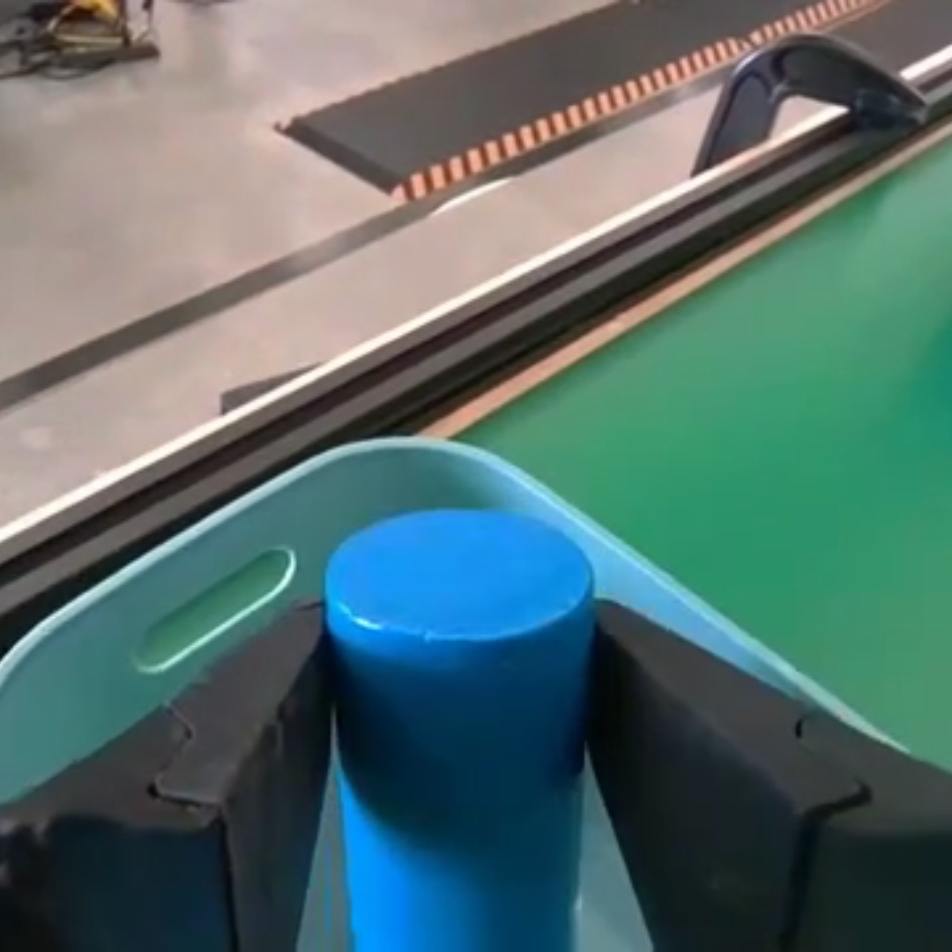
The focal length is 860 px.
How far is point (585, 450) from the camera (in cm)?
23.8
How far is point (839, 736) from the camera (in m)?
0.069
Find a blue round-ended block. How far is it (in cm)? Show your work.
Pixel: (458, 583)
Endpoints: (339, 731), (583, 731)
Span in pixels = 583 - 339 = 244 px
Actual span ≈ 2.7 cm
Depth = focal length · actual span / span in pixels = 860 · 2.7 / 244 = 9.5 cm
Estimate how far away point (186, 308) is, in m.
1.663
